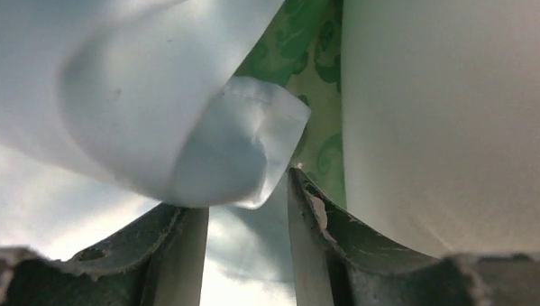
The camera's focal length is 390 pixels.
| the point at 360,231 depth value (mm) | 90 |
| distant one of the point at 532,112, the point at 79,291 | point at 532,112 |
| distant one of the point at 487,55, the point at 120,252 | point at 487,55 |
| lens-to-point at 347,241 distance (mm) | 84 |
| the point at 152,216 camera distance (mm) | 99 |
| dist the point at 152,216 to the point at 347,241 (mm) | 48 |
